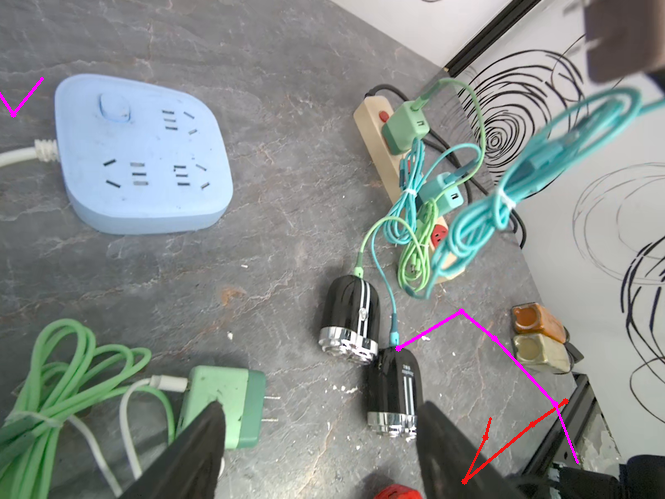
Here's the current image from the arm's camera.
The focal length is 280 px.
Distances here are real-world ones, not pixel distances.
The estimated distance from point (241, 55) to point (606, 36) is 0.31 metres.
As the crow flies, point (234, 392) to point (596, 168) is 0.73 metres.
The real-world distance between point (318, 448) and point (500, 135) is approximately 0.75 metres.
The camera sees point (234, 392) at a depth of 0.17 metres.
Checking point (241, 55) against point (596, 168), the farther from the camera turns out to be point (596, 168).
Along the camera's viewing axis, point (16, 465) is 0.11 metres out.
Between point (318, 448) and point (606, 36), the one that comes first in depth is point (606, 36).
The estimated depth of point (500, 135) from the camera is 0.69 metres.
